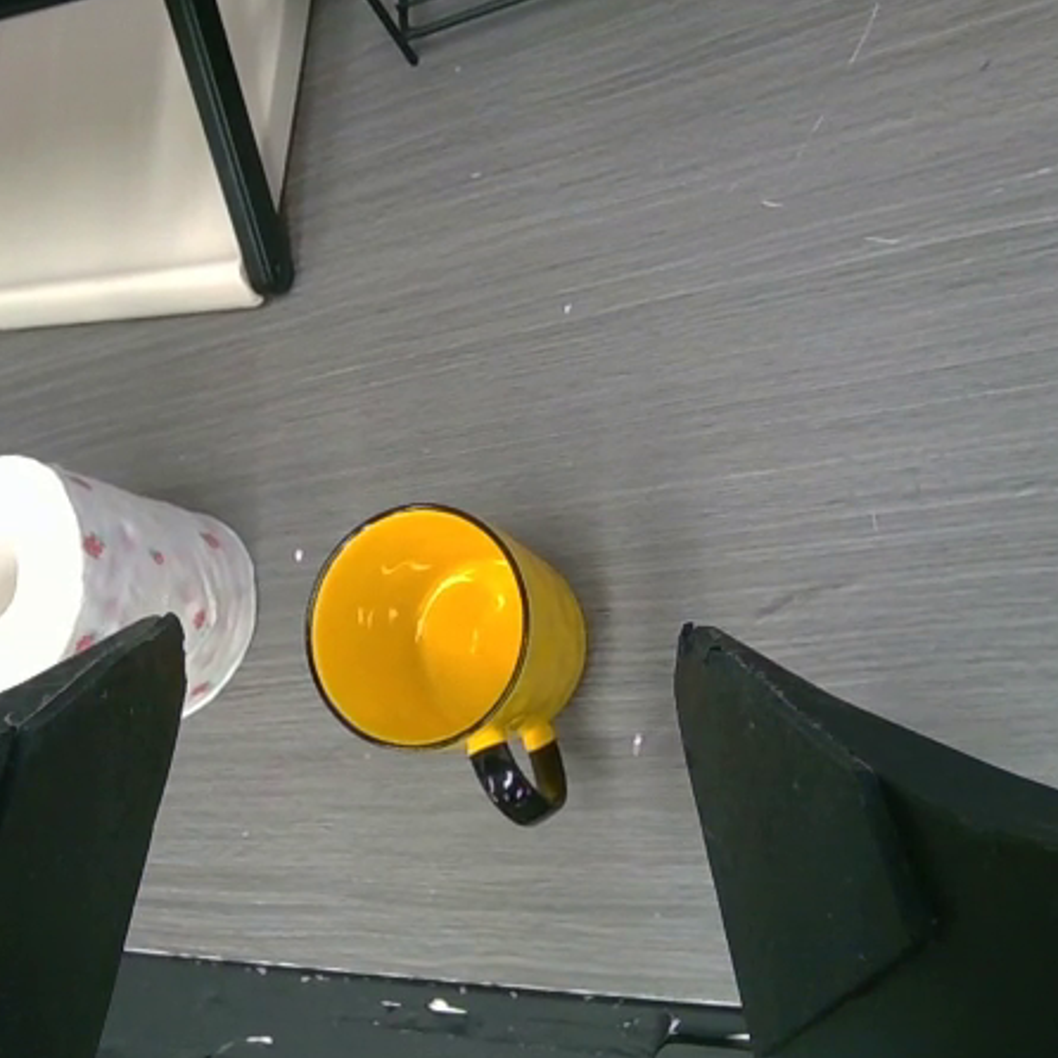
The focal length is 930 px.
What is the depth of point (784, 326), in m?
0.379
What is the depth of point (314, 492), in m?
0.459
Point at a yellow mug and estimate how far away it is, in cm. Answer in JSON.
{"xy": [444, 634], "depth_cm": 40.2}
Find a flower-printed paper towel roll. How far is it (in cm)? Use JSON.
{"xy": [34, 558], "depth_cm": 36.9}
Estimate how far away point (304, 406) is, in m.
0.471
